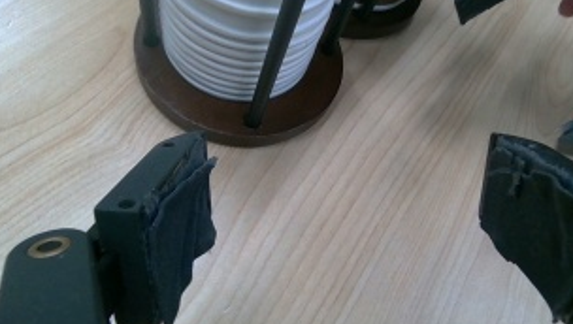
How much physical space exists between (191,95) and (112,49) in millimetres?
52

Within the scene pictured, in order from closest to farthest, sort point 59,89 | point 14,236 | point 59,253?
point 59,253 < point 14,236 < point 59,89

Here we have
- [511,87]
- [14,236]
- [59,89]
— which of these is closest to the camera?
[14,236]

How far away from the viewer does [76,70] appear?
19.6 cm

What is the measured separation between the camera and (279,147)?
0.202 m

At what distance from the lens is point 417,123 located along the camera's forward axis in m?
0.228

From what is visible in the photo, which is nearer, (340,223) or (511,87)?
(340,223)

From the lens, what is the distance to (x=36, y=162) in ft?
0.570

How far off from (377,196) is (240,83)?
0.283ft

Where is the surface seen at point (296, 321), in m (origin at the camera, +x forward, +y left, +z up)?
(0.168, -0.005, -0.065)

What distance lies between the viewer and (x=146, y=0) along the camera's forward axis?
173 mm

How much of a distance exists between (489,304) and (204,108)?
162mm

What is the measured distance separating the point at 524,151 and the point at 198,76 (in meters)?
0.138

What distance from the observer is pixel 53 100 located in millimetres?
187

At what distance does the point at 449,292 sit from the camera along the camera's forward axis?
0.187m

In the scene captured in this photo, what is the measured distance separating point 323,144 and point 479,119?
104mm

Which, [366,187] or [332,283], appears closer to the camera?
[332,283]

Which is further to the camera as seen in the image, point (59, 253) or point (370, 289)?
point (370, 289)

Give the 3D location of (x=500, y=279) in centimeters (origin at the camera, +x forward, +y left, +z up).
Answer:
(19.6, -10.5, -5.8)

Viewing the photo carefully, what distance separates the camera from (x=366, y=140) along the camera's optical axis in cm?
21.5

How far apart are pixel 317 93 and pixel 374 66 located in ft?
0.172

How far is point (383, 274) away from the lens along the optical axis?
0.184m

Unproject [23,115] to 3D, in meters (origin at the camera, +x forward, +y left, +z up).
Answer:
(0.182, 0.115, 0.020)
